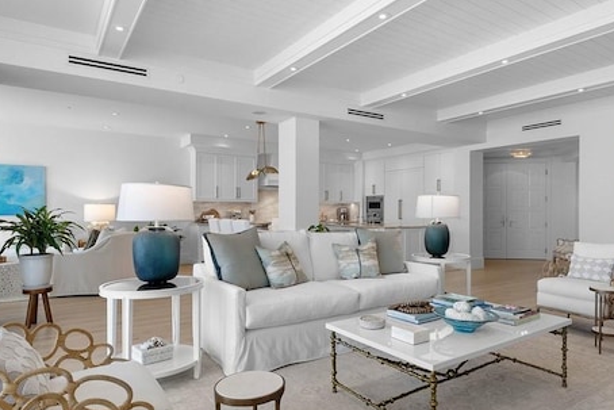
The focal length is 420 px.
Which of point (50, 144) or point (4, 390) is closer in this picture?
point (4, 390)

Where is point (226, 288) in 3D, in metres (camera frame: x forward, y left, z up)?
(3.05, 0.55, -0.59)

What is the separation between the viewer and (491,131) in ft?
25.0

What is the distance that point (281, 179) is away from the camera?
6.27 meters

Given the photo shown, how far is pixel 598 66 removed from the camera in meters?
4.85

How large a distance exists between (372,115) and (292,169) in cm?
152

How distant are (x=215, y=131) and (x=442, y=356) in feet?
24.8

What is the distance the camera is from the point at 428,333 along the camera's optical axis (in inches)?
88.8

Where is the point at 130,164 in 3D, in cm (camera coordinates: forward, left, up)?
(914, 358, 83)

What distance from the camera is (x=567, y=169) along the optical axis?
9091 mm

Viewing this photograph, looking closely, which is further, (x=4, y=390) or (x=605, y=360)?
(x=605, y=360)

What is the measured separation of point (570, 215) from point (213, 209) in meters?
8.09

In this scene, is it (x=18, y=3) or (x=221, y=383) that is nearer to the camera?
(x=221, y=383)

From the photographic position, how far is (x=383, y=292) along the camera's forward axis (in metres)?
3.56

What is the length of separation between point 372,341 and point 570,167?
8929 millimetres

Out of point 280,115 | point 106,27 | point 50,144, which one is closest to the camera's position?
point 106,27

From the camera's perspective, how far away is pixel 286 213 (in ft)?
20.1

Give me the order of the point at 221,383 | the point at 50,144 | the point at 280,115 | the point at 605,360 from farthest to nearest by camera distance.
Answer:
the point at 50,144 → the point at 280,115 → the point at 605,360 → the point at 221,383

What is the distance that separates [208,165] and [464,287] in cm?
595

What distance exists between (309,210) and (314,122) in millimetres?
1251

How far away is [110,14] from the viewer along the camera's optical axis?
3.57 m

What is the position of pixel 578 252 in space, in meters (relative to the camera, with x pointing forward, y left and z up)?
(4.15, -2.83, -0.49)

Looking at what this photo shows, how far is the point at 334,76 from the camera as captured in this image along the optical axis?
216 inches
